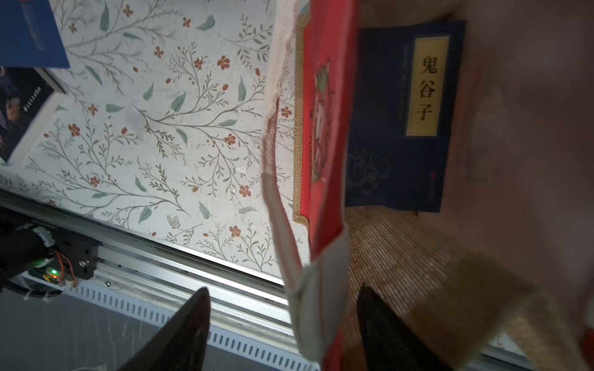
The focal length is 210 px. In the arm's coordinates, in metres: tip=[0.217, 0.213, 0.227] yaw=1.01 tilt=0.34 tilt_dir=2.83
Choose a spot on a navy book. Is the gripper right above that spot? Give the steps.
Navy book: at (409, 58)
Going straight down, the gripper lands at: (302, 200)
Gap right in the picture ≈ 0.093 m
Gap up in the picture ≈ 0.139 m
Picture right, in the arm's axes = (cos(yaw), sin(yaw)) = (cos(1.01), sin(1.01)) = (0.532, 0.847)
Picture up, in the arm's axes = (-sin(yaw), cos(yaw)) = (-0.847, 0.532)
Move = gap right × picture right + gap up × picture up = 0.093 × (0.532, 0.847) + 0.139 × (-0.847, 0.532) = (-0.068, 0.153) m
Goal = tip + move = (0.217, 0.213) + (-0.068, 0.153) = (0.149, 0.366) m
Distance to move = √((-0.068)² + 0.153²) = 0.167 m
Lined up (within 0.02 m)? 0.167 ≥ 0.02, so no
